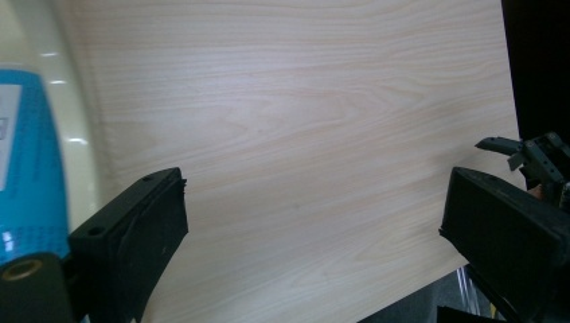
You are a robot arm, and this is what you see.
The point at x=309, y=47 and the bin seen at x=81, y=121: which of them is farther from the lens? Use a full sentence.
Between the point at x=309, y=47 and the bin seen at x=81, y=121, the more distant from the lens is the point at x=309, y=47.

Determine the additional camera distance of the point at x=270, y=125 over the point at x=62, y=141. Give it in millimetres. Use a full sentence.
The depth of the point at x=270, y=125 exceeds that of the point at x=62, y=141 by 185 mm.

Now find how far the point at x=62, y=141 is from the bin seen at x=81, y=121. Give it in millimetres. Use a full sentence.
The segment joining the bin seen at x=81, y=121 and the point at x=62, y=141 has a length of 10 mm.

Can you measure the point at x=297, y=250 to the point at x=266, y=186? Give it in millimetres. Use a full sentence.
As the crow flies, the point at x=297, y=250 to the point at x=266, y=186 is 76 mm.

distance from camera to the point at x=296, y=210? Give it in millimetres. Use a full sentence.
Measured from the camera, the point at x=296, y=210 is 302 mm away.

